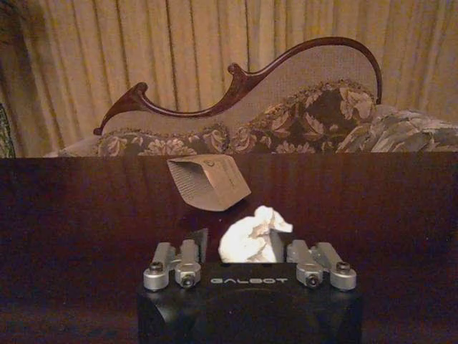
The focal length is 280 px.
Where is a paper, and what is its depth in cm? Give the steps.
Pixel: (195, 175)
Edge pixels: (179, 193), (235, 165)
Size in pixels = √((235 − 179)² + (193 − 165)²) = 63 px
Actual size ≈ 7.7 cm
Depth = focal length × actual size / size in pixels = 280 × 7.7 / 63 = 34.2 cm
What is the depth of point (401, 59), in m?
1.975
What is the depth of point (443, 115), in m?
2.077
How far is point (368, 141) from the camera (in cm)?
102.6
